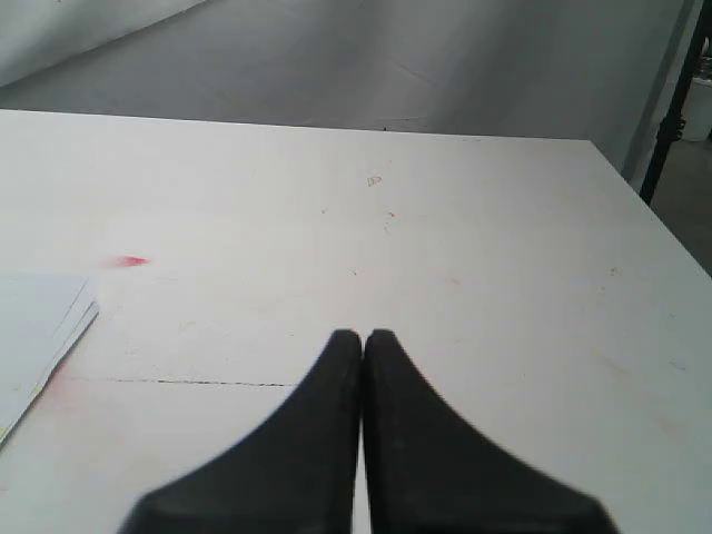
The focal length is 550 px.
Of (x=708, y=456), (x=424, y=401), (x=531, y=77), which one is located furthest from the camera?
(x=531, y=77)

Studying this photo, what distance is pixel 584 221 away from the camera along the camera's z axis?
53.7 cm

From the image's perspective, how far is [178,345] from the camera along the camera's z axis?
0.363 metres

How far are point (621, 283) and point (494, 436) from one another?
210 mm

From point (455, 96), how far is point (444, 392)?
727mm

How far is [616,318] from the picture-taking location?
42.0 centimetres

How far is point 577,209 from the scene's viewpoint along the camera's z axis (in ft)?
1.820

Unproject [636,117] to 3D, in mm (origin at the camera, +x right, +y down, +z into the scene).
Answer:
(528, -240, 1037)

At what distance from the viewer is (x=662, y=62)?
38.97 inches

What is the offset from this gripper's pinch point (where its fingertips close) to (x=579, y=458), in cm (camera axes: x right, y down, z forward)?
(12.6, 8.8, 19.5)

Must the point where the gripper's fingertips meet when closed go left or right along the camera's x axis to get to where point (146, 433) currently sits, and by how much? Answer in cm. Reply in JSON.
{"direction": "left", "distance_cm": 11.8}

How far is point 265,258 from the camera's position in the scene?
45.0 cm

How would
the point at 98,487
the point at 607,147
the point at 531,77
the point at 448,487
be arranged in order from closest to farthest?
1. the point at 448,487
2. the point at 98,487
3. the point at 531,77
4. the point at 607,147

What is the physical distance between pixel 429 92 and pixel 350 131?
0.341 meters

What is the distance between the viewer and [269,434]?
7.4 cm

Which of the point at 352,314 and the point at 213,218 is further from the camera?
the point at 213,218

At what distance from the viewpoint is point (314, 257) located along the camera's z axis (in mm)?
456

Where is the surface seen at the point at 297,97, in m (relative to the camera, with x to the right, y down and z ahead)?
(-0.098, -0.252, 0.937)

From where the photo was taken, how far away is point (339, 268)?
44.6 cm

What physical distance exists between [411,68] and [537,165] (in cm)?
38.0

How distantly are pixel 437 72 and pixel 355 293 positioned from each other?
2.082ft

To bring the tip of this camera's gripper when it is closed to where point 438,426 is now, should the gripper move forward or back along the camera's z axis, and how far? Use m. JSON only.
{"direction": "back", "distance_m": 0.043}

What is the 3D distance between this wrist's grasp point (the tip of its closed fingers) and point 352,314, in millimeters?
282

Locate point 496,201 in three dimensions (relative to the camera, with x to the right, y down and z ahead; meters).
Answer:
(0.144, -0.044, 0.558)

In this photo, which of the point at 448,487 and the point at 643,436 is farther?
the point at 643,436

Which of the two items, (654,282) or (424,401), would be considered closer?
(424,401)

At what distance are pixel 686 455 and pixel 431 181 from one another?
34.2 cm
